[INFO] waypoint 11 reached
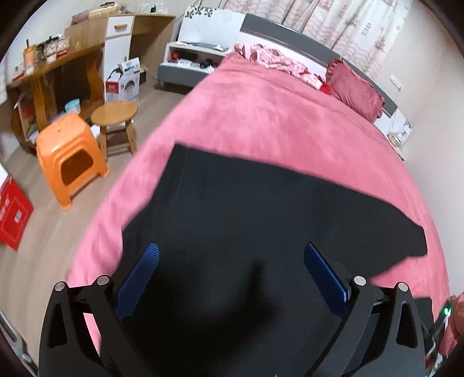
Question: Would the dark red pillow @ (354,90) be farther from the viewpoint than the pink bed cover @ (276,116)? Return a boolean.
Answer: True

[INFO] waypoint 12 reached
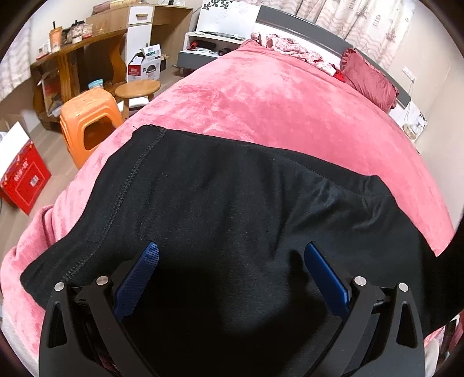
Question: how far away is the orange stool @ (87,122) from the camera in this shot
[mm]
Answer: Around 504 millimetres

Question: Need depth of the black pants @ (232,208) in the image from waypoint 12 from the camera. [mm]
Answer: Around 134 millimetres

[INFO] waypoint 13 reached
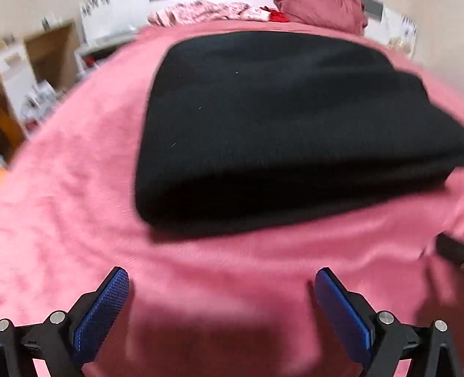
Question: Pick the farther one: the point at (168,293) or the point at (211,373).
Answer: The point at (168,293)

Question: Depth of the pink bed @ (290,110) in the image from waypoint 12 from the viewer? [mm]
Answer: Around 303 millimetres

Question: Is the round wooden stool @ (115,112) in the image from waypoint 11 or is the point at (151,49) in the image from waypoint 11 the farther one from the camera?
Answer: The point at (151,49) in the image from waypoint 11

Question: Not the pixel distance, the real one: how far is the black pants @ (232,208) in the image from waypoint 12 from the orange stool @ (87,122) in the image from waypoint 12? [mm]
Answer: Around 756 millimetres

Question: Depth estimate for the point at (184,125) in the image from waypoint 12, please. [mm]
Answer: Around 215 millimetres

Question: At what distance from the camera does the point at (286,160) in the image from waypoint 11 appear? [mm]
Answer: Around 328 millimetres

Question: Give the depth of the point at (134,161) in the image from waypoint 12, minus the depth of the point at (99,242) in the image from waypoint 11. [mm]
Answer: -24 millimetres

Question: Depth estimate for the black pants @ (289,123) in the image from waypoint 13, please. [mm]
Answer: Around 103 millimetres

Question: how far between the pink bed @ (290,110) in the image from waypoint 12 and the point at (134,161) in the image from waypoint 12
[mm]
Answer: Around 286 millimetres

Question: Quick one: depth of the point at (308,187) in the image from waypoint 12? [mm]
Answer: Around 165 millimetres

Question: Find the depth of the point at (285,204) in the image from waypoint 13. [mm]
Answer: Around 127 millimetres

